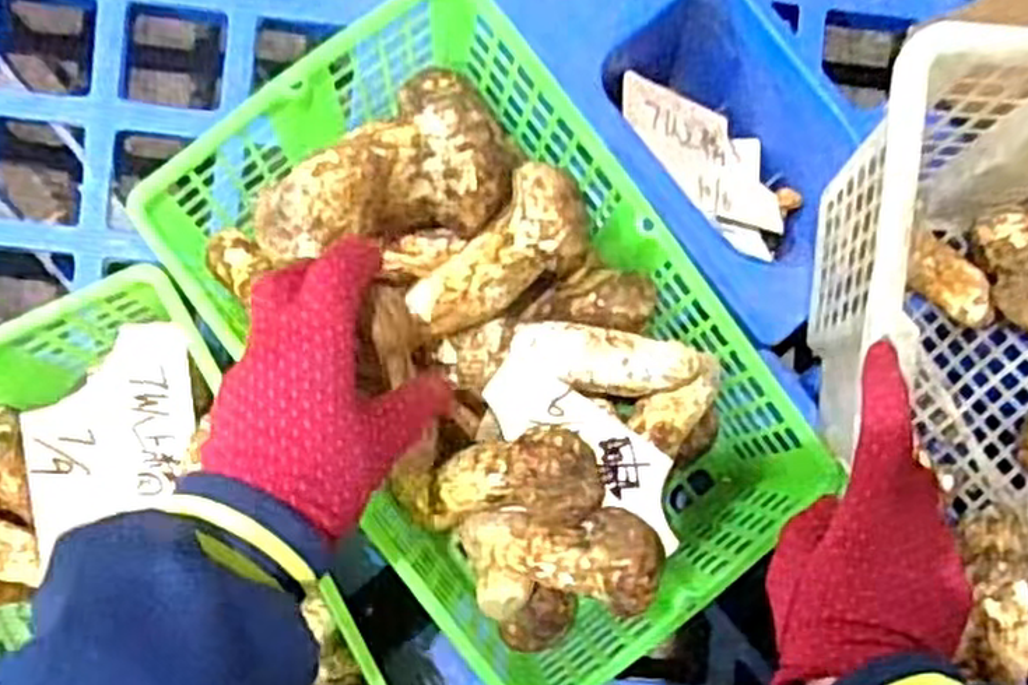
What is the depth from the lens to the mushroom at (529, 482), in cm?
50.4
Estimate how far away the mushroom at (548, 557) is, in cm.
50.7
